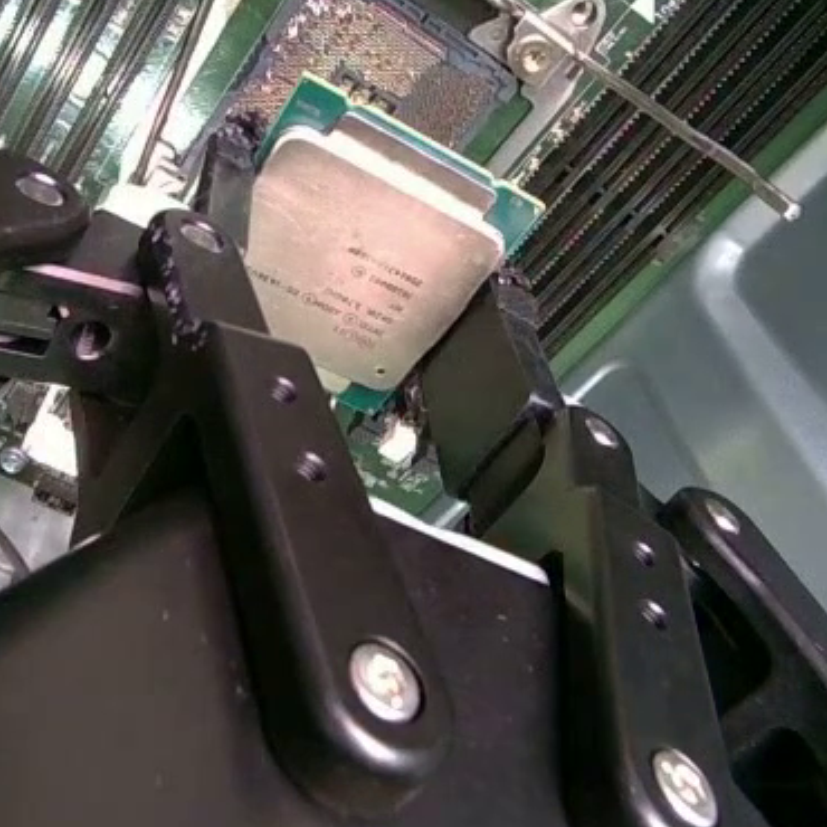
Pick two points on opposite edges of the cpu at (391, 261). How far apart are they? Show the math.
Physical span ≈ 4.2 cm
Opposite edges: (255, 181), (466, 306)
Span in pixels = sqrt((466 - 255)^2 + (306 - 181)^2) = 245 px
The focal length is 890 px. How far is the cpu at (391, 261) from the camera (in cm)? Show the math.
Distance = focal length * physical span / span in pixels = 890 * 4.2 / 245 = 15.3 cm
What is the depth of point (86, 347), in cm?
10.8
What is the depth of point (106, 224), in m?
0.117
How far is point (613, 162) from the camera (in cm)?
19.7
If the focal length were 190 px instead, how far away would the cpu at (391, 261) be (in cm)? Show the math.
Distance = focal length * physical span / span in pixels = 190 * 4.2 / 245 = 3.3 cm
